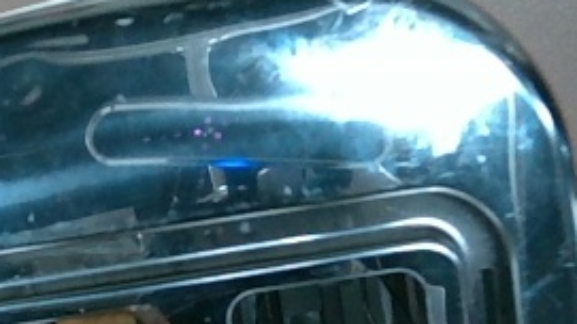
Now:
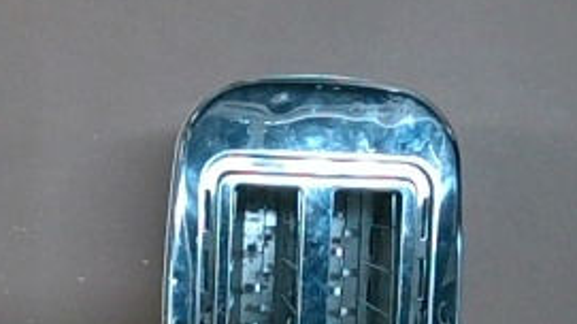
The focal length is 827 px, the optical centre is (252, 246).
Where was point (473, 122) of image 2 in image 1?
out of view
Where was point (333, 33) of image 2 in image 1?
out of view
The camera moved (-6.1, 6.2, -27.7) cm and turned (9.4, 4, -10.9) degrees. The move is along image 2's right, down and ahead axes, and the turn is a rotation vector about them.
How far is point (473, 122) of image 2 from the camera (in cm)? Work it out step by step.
Same point in image 1: out of view, so can't triangulate
Depth ≈ 61.1 cm
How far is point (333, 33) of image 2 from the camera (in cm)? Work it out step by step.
Same point in image 1: out of view, so can't triangulate
Depth ≈ 60.6 cm
